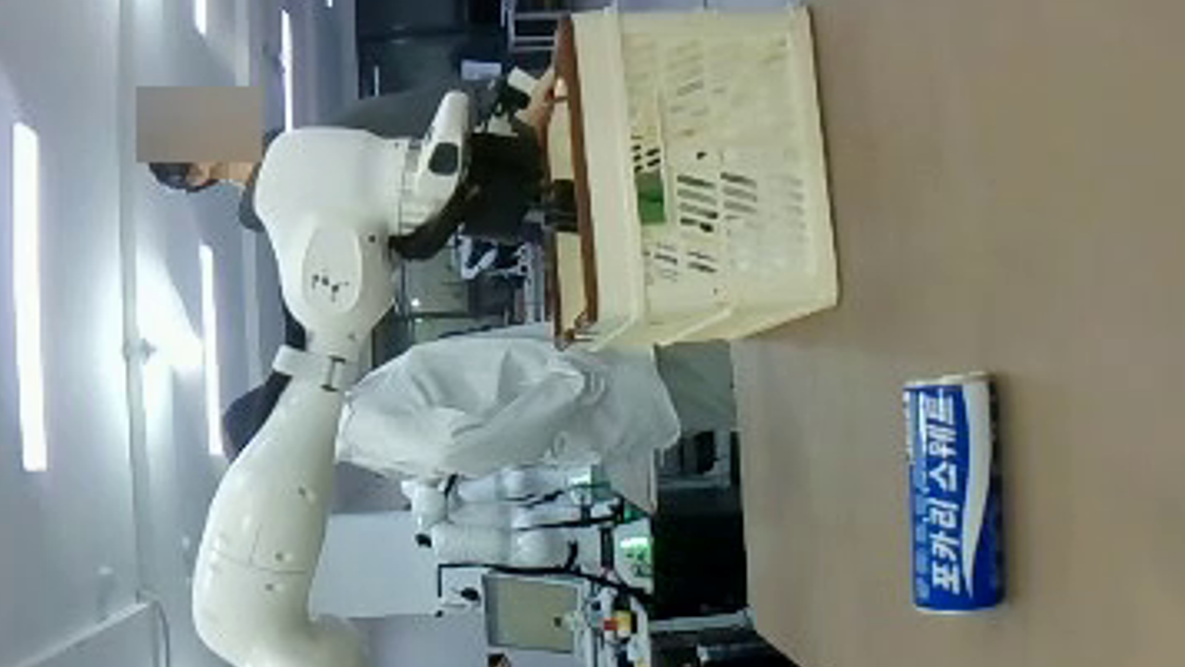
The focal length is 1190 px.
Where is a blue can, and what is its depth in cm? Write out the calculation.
Pixel: (950, 489)
Edge pixels: (951, 381), (959, 613)
Size in pixels = √((959 − 951)² + (613 − 381)²) = 232 px
Actual size ≈ 13.1 cm
Depth = focal length × actual size / size in pixels = 1190 × 13.1 / 232 = 67.2 cm
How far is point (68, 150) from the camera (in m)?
3.613
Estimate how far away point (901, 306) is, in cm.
78.5
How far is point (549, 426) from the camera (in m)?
2.183
